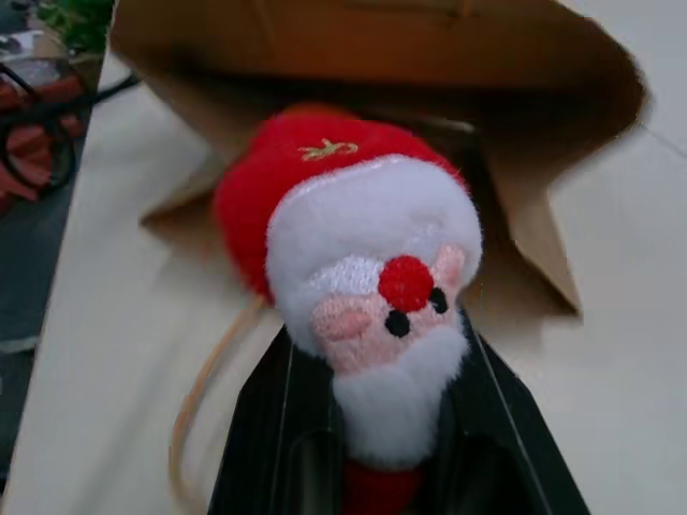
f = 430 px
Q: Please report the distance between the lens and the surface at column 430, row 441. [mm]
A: Seen from the camera, the surface at column 430, row 441 lies at a depth of 61 millimetres.
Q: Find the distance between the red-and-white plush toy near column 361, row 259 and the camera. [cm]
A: From the lens, the red-and-white plush toy near column 361, row 259 is about 6.4 centimetres away.
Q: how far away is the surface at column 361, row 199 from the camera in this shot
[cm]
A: The z-distance from the camera to the surface at column 361, row 199 is 6.7 centimetres.
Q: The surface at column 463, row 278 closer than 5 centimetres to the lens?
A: no
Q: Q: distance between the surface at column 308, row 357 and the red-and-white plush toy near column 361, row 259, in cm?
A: The segment joining the surface at column 308, row 357 and the red-and-white plush toy near column 361, row 259 has a length of 1.7 centimetres.
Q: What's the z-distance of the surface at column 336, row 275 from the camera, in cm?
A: The camera is separated from the surface at column 336, row 275 by 6.3 centimetres.
